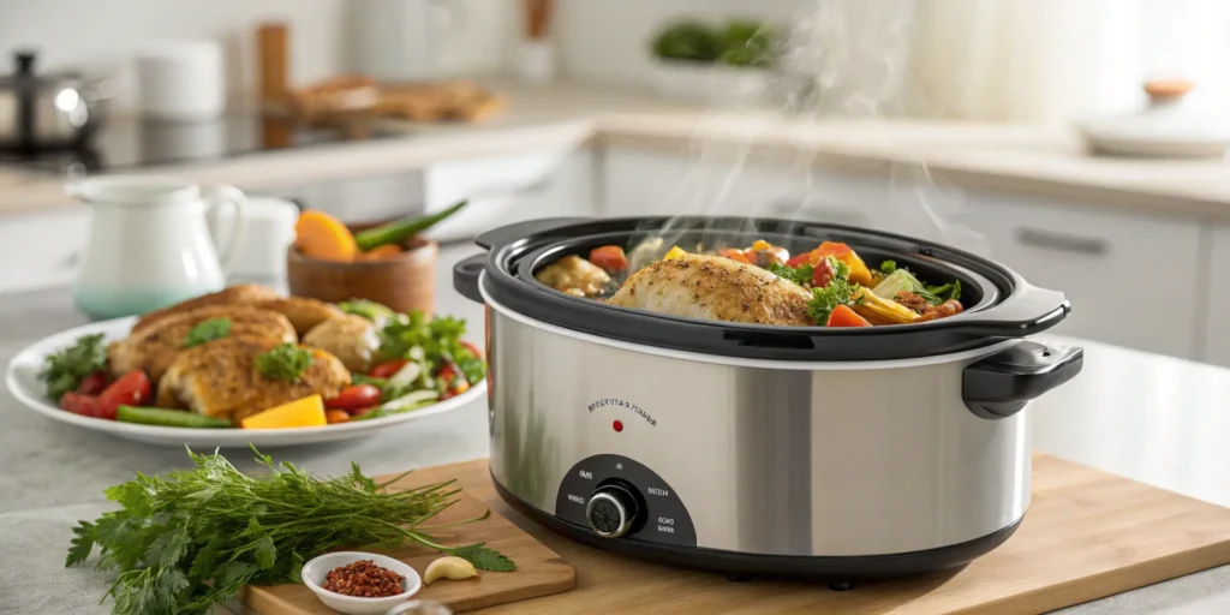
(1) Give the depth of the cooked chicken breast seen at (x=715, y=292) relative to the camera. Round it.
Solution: ~145 centimeters
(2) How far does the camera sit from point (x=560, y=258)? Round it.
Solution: ~163 centimeters
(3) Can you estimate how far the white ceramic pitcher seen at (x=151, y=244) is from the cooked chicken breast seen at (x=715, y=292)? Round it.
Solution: ~74 centimeters
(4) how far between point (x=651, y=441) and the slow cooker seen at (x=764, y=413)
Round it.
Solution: ~8 centimeters
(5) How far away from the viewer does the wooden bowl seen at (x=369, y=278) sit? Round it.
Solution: ~201 centimeters
